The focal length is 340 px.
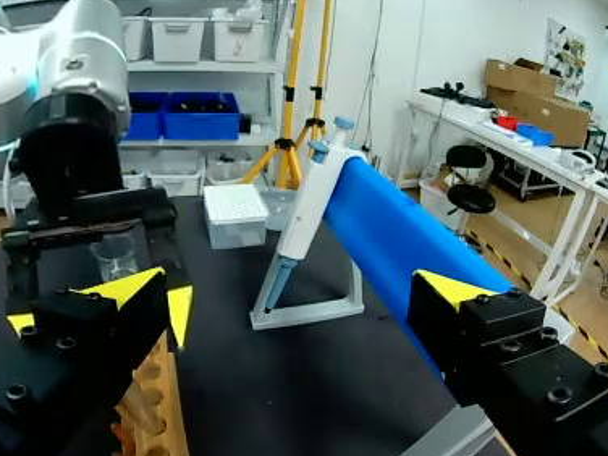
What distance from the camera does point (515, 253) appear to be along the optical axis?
6.629ft

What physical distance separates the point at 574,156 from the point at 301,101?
183.0 cm

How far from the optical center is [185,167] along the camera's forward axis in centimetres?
203.3

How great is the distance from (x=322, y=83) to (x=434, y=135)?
1197 millimetres

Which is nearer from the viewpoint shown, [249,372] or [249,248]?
[249,372]

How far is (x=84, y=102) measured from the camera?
0.535ft

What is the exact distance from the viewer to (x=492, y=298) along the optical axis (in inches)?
2.77

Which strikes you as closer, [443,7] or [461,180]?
[461,180]

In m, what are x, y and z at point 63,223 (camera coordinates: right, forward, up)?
(-0.166, 0.196, -0.006)

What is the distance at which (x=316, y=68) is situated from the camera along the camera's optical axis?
222.5 cm

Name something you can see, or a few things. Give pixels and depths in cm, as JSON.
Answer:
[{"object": "pipette", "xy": [306, 209], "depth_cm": 31.7}]

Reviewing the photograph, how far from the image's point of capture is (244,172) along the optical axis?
206.9 cm

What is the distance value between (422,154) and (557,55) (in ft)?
7.938

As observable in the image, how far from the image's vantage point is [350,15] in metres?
2.113

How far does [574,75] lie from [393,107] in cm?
308.1

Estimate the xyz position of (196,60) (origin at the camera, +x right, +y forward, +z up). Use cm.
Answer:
(-54.4, 149.9, 82.1)

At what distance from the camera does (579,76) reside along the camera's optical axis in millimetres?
3196

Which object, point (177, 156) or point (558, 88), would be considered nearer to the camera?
point (177, 156)
